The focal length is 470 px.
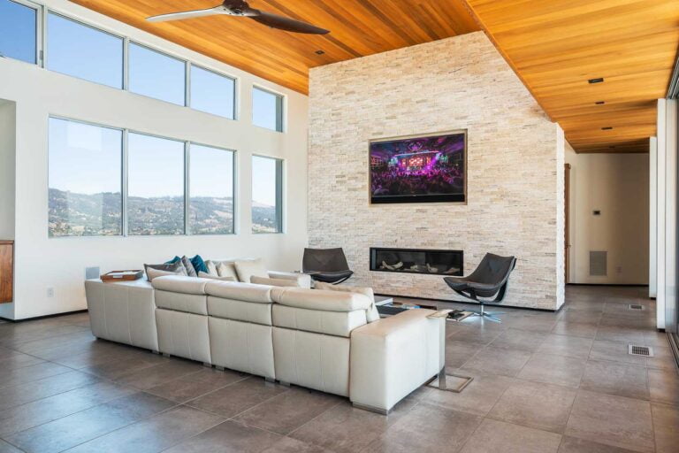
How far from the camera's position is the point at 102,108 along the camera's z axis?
6766mm

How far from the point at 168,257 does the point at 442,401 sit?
222 inches

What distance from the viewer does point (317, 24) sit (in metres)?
6.80

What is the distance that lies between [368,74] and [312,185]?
2.29m

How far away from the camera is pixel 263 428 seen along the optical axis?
2873mm

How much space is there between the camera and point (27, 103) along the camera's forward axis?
5.94 m

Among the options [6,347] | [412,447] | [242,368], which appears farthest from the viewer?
[6,347]

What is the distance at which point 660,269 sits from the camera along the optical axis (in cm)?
534

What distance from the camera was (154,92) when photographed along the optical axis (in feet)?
24.8

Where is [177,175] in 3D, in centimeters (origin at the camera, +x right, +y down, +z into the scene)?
(-276, -87, 802)

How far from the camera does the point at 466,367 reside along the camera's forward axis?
4145mm

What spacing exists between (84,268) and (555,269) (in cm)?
666

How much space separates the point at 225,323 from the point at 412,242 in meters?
4.66

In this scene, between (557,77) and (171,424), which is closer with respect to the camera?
(171,424)

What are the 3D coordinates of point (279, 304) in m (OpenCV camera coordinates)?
(-0.45, 0.59, 3.57)

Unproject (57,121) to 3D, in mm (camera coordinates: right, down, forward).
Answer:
(-3805, -1416, 6367)

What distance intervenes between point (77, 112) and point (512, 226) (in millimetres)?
6429

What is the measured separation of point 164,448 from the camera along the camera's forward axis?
8.56 feet

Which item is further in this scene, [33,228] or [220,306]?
[33,228]

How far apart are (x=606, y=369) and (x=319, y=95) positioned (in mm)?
6776

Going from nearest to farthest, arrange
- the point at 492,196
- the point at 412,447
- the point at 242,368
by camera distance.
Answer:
the point at 412,447, the point at 242,368, the point at 492,196

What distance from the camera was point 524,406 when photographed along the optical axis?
325cm

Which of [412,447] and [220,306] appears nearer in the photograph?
[412,447]
